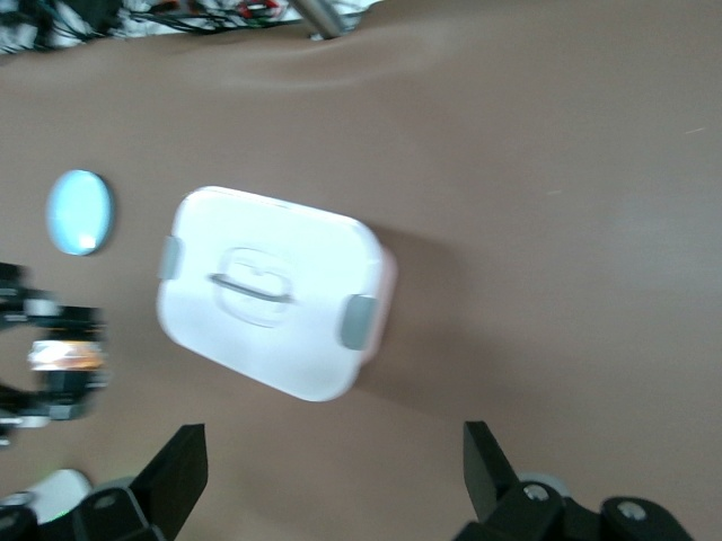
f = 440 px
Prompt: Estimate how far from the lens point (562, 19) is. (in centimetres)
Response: Around 58.6 cm.

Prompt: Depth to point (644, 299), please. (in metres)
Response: Point (644, 299) sits about 0.541 m away.

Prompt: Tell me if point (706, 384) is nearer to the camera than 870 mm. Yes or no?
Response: yes

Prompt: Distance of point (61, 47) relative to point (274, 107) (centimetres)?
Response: Estimated: 65.6 cm.

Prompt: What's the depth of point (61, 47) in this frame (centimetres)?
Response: It's 102.4 cm away.

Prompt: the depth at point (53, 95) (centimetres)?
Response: Maybe 103.2 cm.

